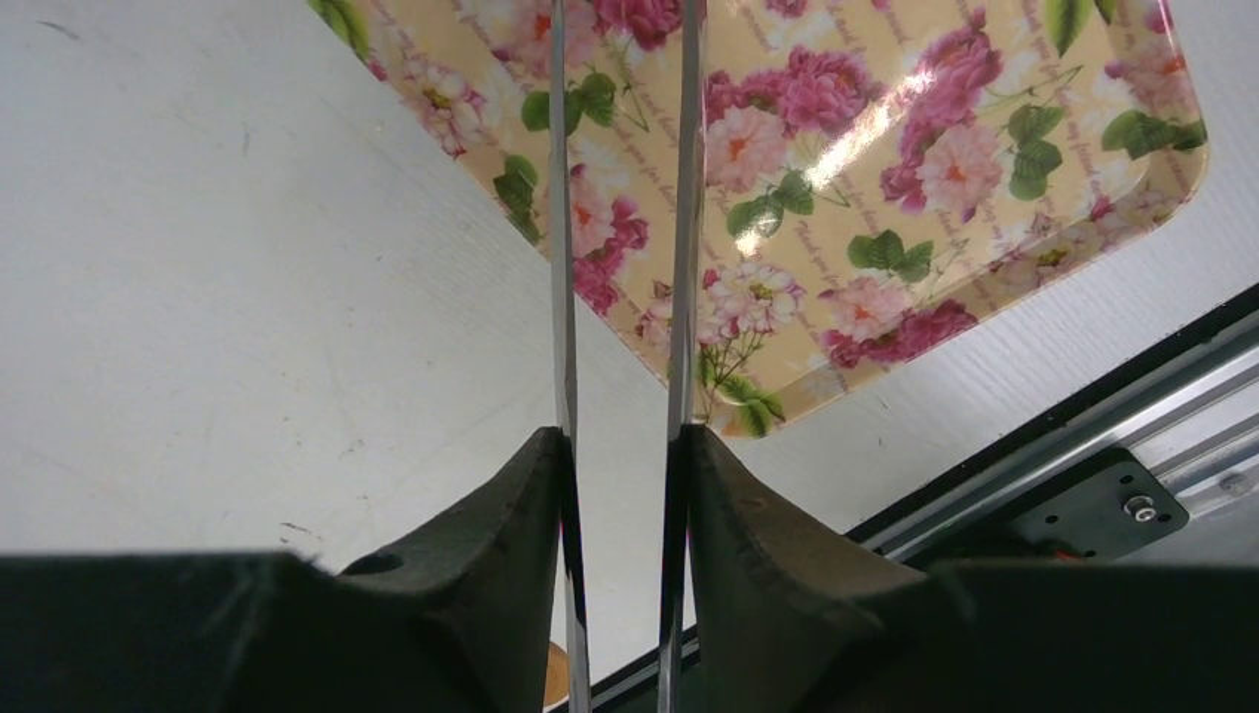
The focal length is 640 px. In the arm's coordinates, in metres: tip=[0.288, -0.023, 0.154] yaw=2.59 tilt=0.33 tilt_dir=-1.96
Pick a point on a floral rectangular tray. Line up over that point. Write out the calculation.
Floral rectangular tray: at (950, 178)
Where the gripper would land: (646, 235)
Offset right in the image ≈ 0.116 m
Offset up in the image ≈ 0.025 m
Image right, in the arm's axes = (cos(yaw), sin(yaw)) = (cos(2.59), sin(2.59)) = (-0.852, 0.524)
Image up, in the arm's axes = (-sin(yaw), cos(yaw)) = (-0.524, -0.852)
Move = offset right × image right + offset up × image up = 0.116 × (-0.852, 0.524) + 0.025 × (-0.524, -0.852) = (-0.112, 0.039) m
Target = tip + move = (0.288, -0.023) + (-0.112, 0.039) = (0.176, 0.016) m
Length of the move = √((-0.112)² + 0.039²) = 0.119 m
Lined up to begin with (within 0.02 m)? 0.119 ≥ 0.02, so no
